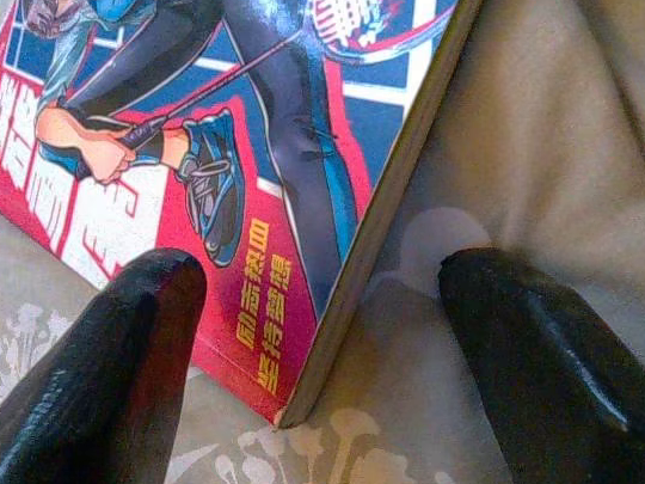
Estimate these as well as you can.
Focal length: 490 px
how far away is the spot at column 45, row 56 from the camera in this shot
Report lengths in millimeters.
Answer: 173 mm
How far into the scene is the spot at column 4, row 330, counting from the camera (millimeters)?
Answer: 167 mm
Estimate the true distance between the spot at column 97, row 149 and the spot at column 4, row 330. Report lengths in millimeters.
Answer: 77 mm
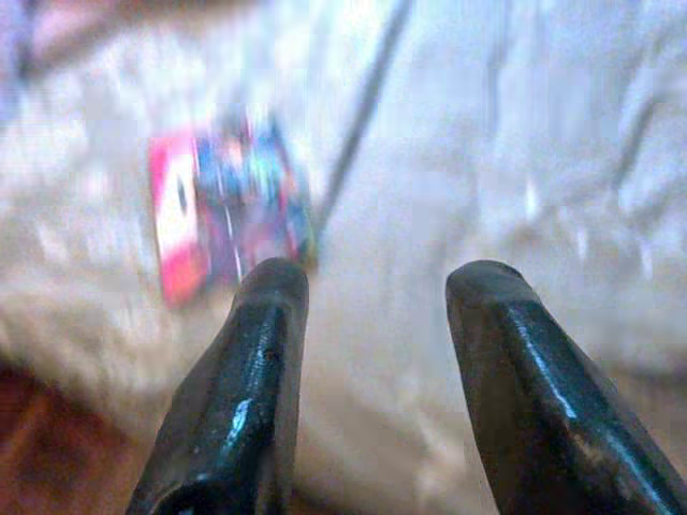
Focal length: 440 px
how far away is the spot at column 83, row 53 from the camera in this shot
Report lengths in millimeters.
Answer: 545 mm
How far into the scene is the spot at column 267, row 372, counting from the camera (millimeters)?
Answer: 62 mm
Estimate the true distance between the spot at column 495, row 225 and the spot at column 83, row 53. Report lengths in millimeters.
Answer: 544 mm
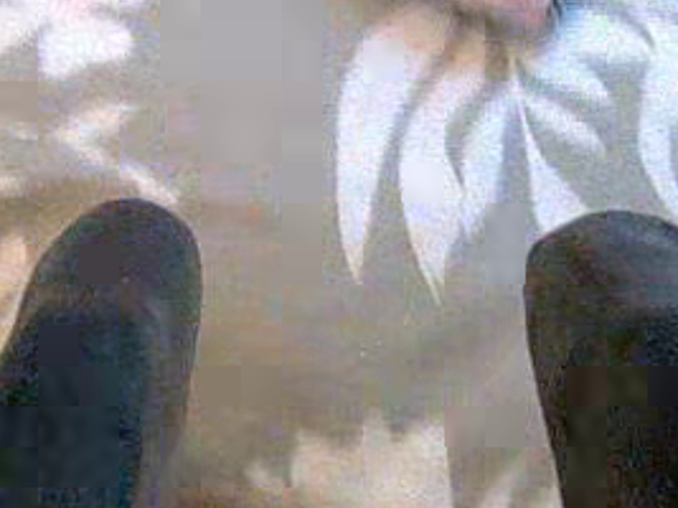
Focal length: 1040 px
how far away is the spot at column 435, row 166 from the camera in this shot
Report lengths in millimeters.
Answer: 276 mm
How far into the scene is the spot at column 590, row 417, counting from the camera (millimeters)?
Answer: 91 mm
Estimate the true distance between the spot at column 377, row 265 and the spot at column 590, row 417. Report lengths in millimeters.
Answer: 188 mm
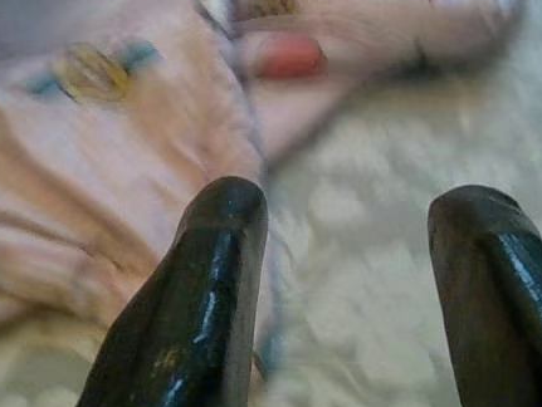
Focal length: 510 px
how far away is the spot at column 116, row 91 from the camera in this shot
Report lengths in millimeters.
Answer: 453 mm
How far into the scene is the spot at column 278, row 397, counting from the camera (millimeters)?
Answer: 311 mm
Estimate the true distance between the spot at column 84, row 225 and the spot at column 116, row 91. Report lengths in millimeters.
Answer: 148 mm
